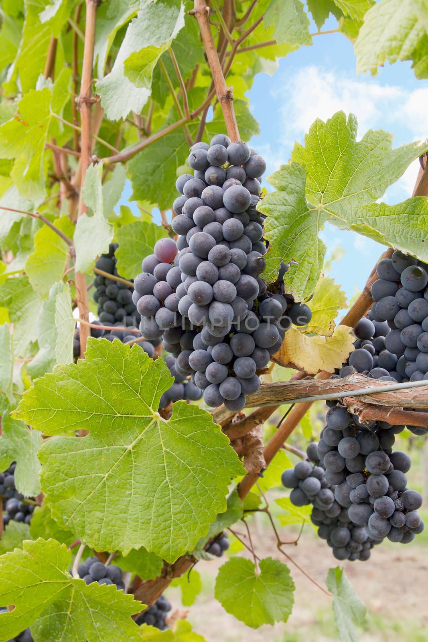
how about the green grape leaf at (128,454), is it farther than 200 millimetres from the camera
Yes.

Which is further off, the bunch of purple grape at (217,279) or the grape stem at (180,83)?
grape stem

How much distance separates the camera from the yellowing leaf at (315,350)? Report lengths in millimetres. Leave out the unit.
424

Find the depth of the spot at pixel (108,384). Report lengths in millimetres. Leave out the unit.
407

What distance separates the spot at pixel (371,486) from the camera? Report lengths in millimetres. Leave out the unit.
410

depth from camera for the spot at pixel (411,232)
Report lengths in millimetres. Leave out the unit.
371

